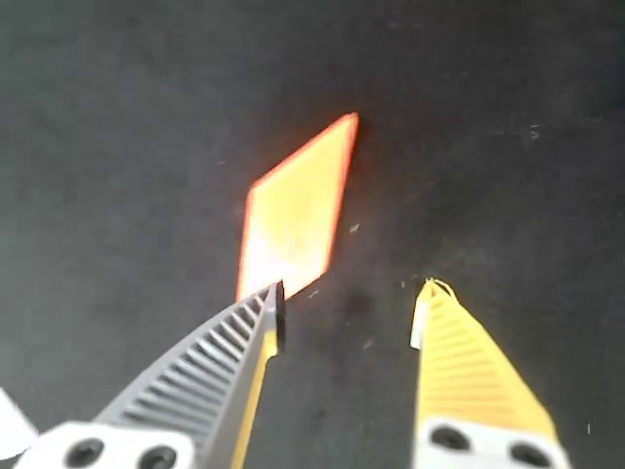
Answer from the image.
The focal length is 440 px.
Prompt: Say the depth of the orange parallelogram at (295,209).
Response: 5.8 inches.

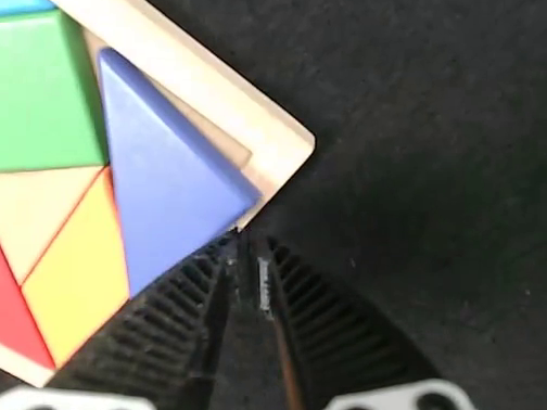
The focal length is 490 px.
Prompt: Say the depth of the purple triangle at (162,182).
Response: 4.8 inches.

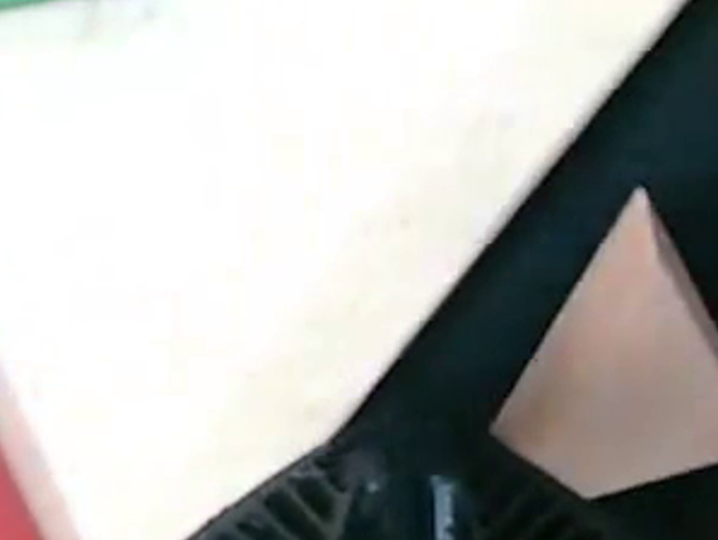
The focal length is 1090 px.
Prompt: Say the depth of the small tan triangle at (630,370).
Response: 4.3 inches.

